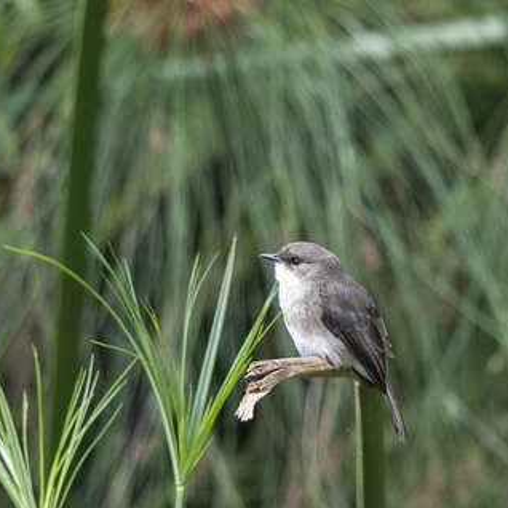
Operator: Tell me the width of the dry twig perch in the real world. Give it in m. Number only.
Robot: 0.011
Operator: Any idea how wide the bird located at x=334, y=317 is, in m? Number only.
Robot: 0.055
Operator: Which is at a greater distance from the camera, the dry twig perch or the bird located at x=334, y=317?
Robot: bird
